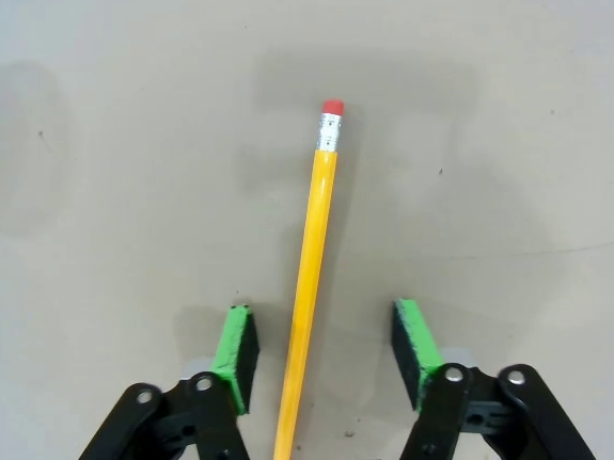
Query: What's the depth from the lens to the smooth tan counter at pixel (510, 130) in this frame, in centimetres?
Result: 12.6
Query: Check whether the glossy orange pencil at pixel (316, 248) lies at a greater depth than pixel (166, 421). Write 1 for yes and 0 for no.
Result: 1
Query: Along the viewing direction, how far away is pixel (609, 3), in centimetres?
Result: 10.7
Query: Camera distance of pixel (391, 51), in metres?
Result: 0.123
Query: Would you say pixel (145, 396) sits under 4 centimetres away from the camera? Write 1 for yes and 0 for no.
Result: 0
